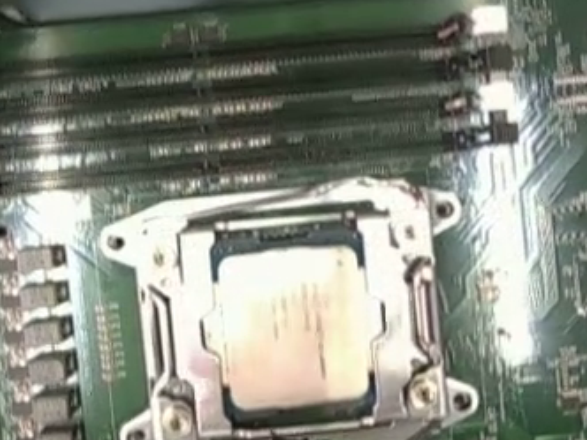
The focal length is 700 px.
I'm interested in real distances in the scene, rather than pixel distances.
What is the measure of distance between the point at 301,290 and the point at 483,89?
2.90 inches

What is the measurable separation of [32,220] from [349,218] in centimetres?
9.0

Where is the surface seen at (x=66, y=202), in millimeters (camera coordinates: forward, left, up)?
(197, 65, 5)

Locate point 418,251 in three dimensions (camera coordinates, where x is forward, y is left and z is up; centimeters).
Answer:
(20.0, -3.5, -0.9)

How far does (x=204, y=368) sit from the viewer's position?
0.639 feet

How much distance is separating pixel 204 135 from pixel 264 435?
3.40 inches

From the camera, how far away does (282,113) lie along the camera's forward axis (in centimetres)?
19.9

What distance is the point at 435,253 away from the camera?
20.6 cm

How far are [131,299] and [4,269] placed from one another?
0.037 metres

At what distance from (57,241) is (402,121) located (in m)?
0.104

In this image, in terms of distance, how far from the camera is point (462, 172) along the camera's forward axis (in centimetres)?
20.6

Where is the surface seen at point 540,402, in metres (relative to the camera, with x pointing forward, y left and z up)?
(0.210, -0.073, -0.054)

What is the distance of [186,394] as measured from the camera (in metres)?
0.198

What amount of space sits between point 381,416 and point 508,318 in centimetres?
4.7

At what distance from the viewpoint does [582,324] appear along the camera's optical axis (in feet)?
0.690

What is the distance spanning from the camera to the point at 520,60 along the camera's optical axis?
0.676ft

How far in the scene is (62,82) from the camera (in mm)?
195

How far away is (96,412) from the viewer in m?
0.200
